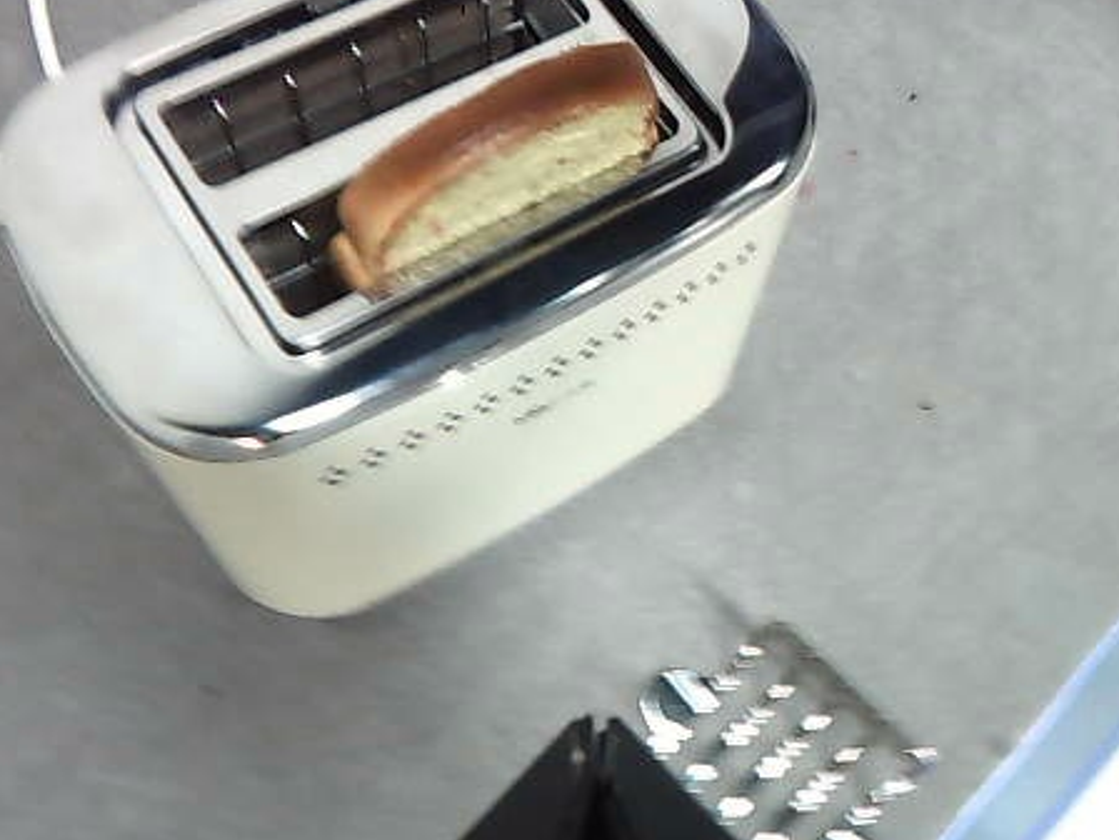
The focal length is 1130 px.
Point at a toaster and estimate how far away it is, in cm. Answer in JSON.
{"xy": [345, 438], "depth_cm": 32.8}
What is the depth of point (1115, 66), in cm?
62.3
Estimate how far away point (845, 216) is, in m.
0.574
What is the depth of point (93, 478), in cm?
49.6
